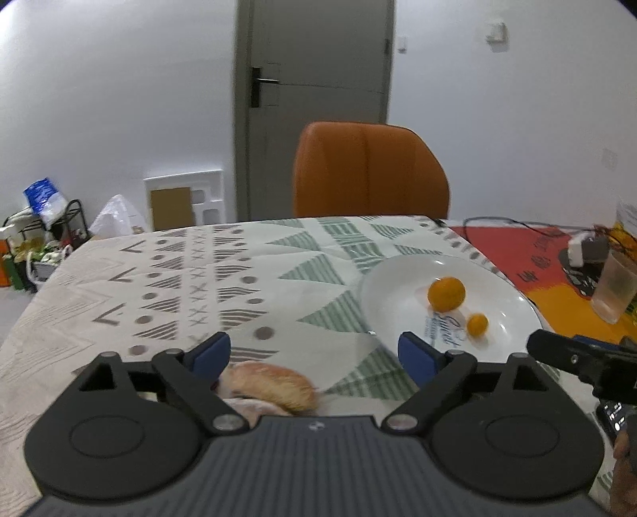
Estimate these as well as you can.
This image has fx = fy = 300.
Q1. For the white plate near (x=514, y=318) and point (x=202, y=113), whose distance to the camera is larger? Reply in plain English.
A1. Of the pair the white plate near (x=514, y=318) and point (x=202, y=113), the one farther out is point (x=202, y=113).

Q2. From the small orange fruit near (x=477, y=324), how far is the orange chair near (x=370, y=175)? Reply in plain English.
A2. The small orange fruit near (x=477, y=324) and the orange chair near (x=370, y=175) sit about 0.612 meters from each other.

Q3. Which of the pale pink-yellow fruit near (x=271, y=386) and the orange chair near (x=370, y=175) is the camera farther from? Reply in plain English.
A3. When the pale pink-yellow fruit near (x=271, y=386) and the orange chair near (x=370, y=175) are compared by camera distance, the farther is the orange chair.

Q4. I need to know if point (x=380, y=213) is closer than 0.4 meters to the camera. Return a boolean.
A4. false

